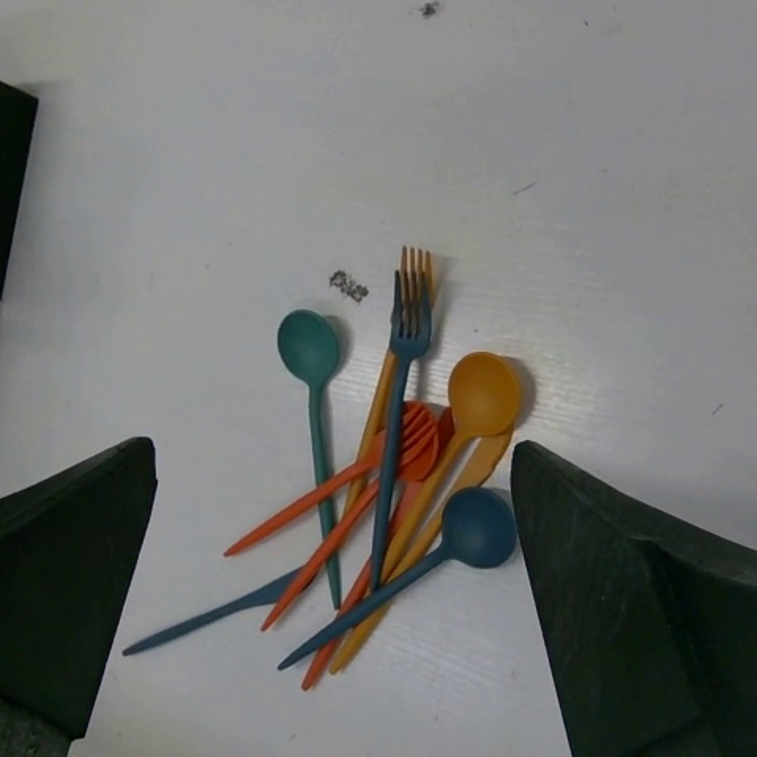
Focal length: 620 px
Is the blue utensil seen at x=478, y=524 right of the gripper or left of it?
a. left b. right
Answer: b. right
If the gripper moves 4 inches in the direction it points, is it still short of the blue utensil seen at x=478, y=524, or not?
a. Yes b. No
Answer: b. No
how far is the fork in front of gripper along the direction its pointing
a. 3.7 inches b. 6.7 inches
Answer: b. 6.7 inches
